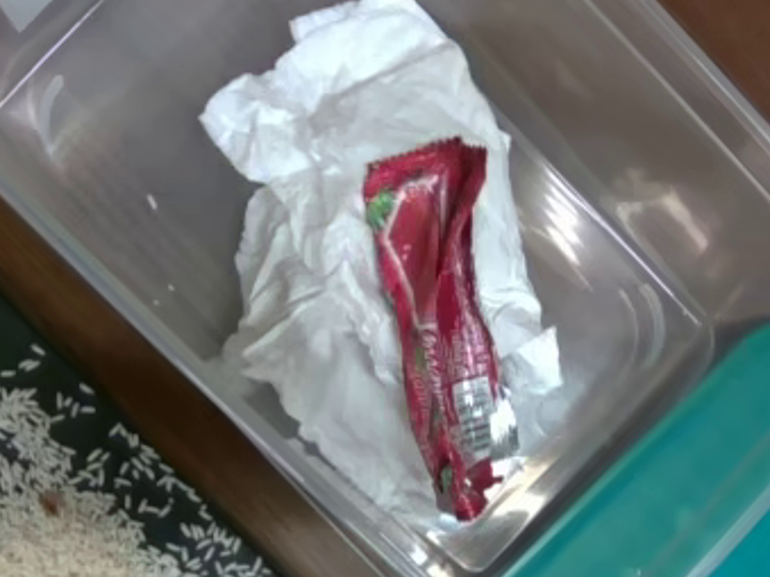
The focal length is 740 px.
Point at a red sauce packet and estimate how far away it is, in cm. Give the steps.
Pixel: (421, 185)
Endpoints: (422, 151), (459, 517)
Apparent size = sqrt((459 - 422)^2 + (517 - 151)^2) = 368 px
Actual size ≈ 13.4 cm
Depth = focal length * actual size / apparent size = 740 * 13.4 / 368 = 26.9 cm
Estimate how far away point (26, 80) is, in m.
0.307
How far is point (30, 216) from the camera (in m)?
0.224
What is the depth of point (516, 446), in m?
0.290
